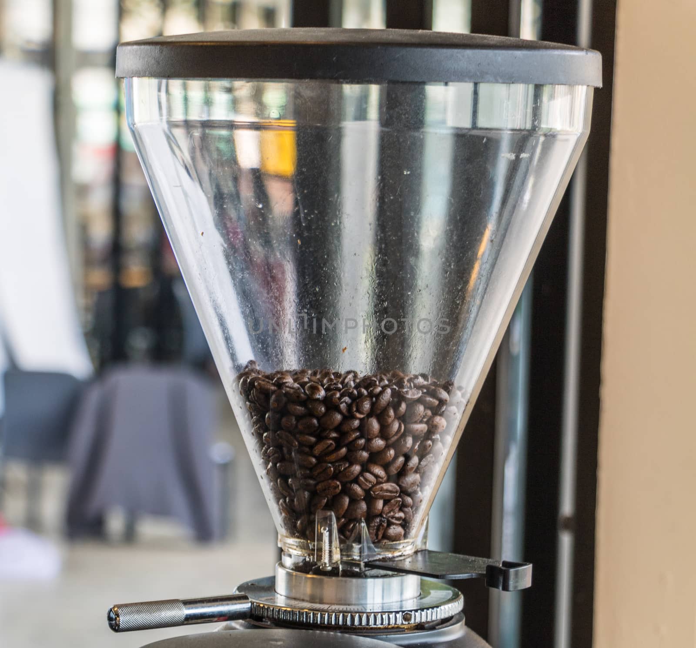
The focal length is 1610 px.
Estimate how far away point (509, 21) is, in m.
0.79
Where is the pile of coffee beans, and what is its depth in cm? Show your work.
Location: (350, 444)
Endpoints: (252, 423), (440, 463)
Span in the image = sqrt((440 - 252)^2 + (463 - 423)^2) = 192 px
Real span ≈ 7.7 cm
Depth = focal length * real span / span in the image = 1610 * 7.7 / 192 = 64.6 cm
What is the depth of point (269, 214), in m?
0.65
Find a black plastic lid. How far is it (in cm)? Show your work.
Location: (360, 58)
Endpoints: (116, 52), (600, 62)
Span in the image = sqrt((600 - 116)^2 + (62 - 52)^2) = 484 px
Real span ≈ 17.9 cm
Depth = focal length * real span / span in the image = 1610 * 17.9 / 484 = 59.5 cm
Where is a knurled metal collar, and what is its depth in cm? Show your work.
Location: (356, 614)
Endpoints: (251, 608), (462, 608)
Span in the image = 462 - 251 = 211 px
Real span ≈ 8.3 cm
Depth = focal length * real span / span in the image = 1610 * 8.3 / 211 = 63.3 cm
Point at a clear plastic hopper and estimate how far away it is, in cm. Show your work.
Location: (353, 269)
Endpoints: (345, 557), (358, 76)
Span in the image = sqrt((358 - 345)^2 + (557 - 76)^2) = 481 px
Real span ≈ 19.4 cm
Depth = focal length * real span / span in the image = 1610 * 19.4 / 481 = 64.9 cm
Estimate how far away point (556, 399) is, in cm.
78.2
